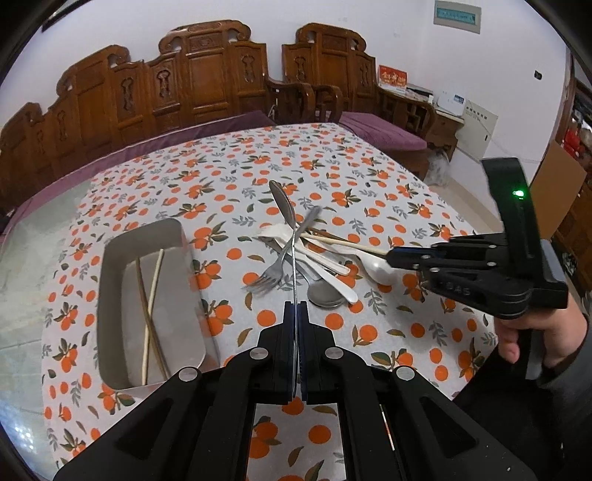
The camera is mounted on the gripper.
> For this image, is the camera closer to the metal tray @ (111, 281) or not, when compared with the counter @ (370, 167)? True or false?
true
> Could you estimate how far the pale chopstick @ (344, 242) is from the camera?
approximately 31.9 centimetres
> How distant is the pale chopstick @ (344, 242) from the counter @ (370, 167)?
approximately 29.5 centimetres
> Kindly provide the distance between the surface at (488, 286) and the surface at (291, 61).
approximately 149.7 centimetres
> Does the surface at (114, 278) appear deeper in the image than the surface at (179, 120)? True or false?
false
